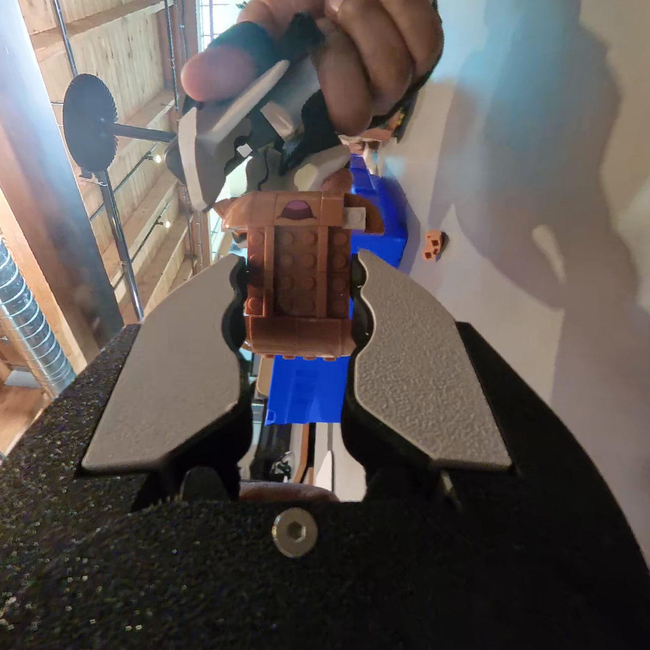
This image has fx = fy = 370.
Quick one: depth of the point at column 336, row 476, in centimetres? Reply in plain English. The distance from the camera to the point at column 336, row 476 is 50.5 cm.
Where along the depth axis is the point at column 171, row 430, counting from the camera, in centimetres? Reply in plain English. Seen from the camera, the point at column 171, row 430 lies at a depth of 6.8 cm.
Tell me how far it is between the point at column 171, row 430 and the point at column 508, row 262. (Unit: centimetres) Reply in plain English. A straight line from the point at column 171, row 430 to the point at column 508, row 262 would be 16.3 cm long.
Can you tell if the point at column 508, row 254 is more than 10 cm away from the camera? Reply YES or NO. YES
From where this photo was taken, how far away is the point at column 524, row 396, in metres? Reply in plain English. The camera sees the point at column 524, row 396 at a depth of 0.079 m.
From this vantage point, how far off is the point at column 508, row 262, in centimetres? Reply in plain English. In this image, the depth of the point at column 508, row 262 is roughly 17.4 cm.
